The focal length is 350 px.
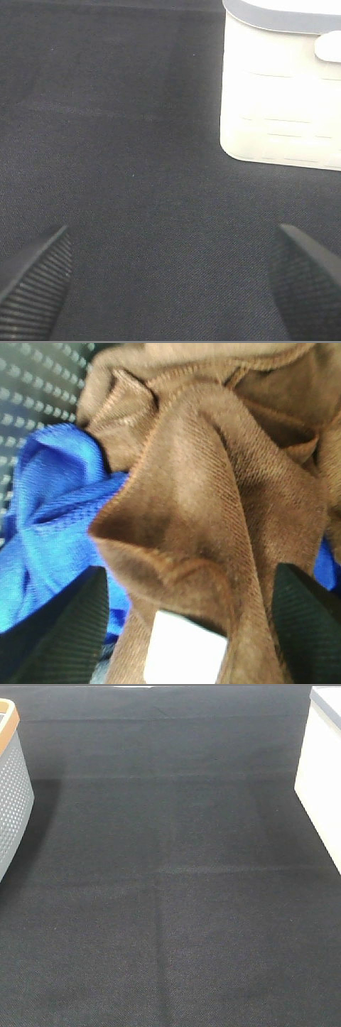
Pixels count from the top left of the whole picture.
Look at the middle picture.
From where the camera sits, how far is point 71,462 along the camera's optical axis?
192mm

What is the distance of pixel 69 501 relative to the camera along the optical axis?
0.18m

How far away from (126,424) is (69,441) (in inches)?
1.29

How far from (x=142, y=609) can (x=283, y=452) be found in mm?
92

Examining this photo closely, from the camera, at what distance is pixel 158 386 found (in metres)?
0.19

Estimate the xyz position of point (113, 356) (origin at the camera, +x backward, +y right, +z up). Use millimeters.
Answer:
(-166, -27, 75)

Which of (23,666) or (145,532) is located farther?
(145,532)

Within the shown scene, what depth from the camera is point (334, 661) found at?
7.7cm

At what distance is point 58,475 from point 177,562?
9.8cm

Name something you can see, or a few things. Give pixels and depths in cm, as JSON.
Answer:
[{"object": "towel", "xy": [233, 485], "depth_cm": 14.5}, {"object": "white tag", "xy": [184, 652], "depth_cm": 13.5}, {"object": "perforated basket wall", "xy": [6, 414], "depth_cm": 15.6}, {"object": "blue cloth", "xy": [49, 535], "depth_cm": 16.6}]

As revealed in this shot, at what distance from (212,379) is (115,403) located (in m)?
0.05

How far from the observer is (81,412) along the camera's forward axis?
201 millimetres

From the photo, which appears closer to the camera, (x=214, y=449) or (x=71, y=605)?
(x=71, y=605)

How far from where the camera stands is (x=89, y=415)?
199 mm

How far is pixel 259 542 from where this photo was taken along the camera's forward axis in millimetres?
162

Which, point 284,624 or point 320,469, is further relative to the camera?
point 320,469

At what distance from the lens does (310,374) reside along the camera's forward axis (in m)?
0.17

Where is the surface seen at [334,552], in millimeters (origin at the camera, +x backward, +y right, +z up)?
(-178, 84, -20)
